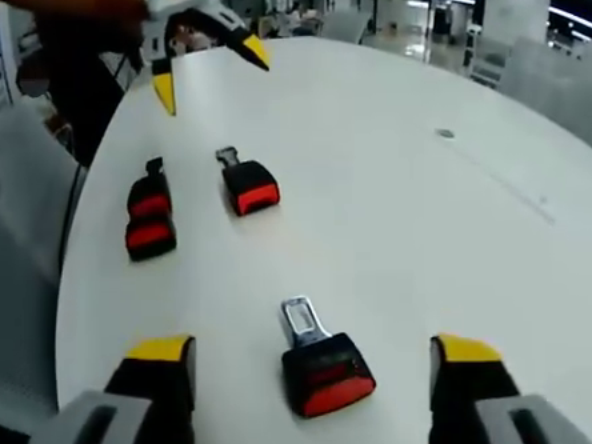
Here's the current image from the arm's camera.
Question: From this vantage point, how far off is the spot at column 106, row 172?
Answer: The spot at column 106, row 172 sits about 15.0 inches away.

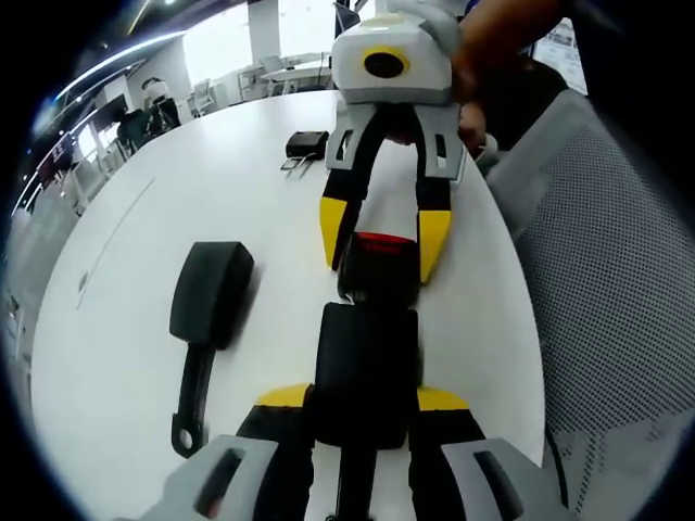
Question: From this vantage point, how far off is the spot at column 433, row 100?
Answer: The spot at column 433, row 100 sits about 4.6 inches away.

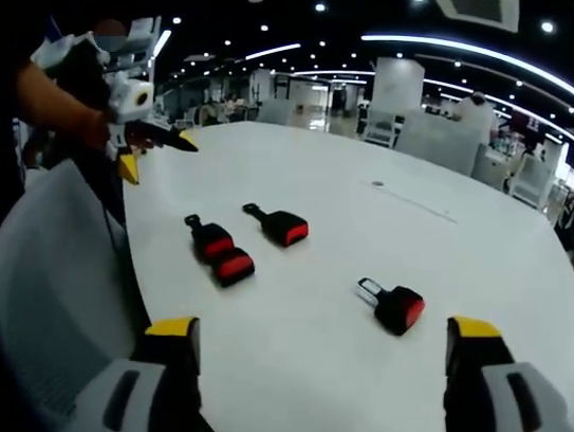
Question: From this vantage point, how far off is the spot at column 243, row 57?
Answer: The spot at column 243, row 57 sits about 204.6 inches away.

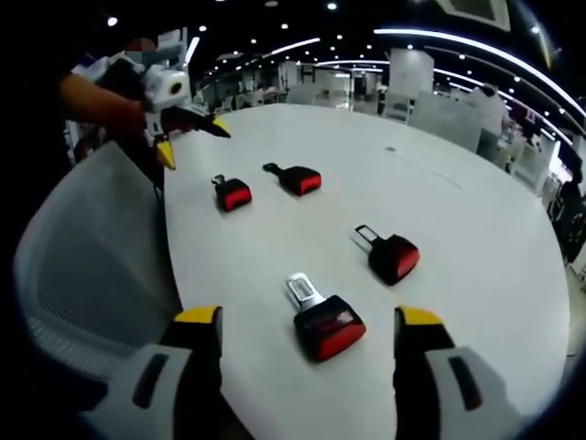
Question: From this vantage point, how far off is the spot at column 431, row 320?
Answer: The spot at column 431, row 320 sits about 2.6 inches away.

